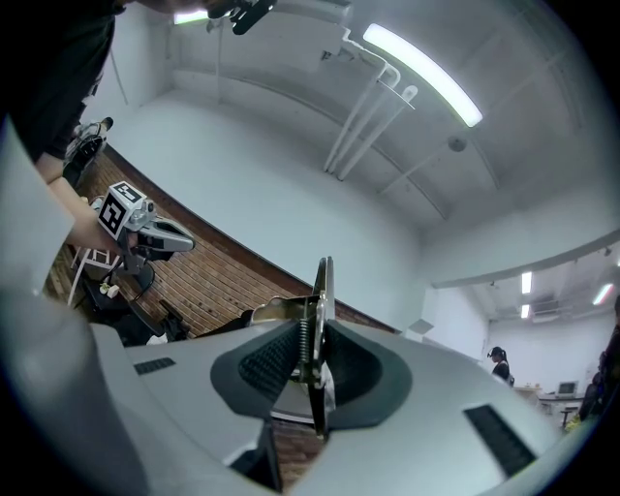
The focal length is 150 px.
Comparing the point at (406, 236) and the point at (203, 292), the smaller distance from the camera belongs to the point at (203, 292).
Comparing the point at (373, 309) and the point at (239, 226), the smaller distance from the camera belongs to the point at (239, 226).
Comparing the point at (363, 151) and the point at (192, 189), the smaller distance from the camera belongs to the point at (192, 189).
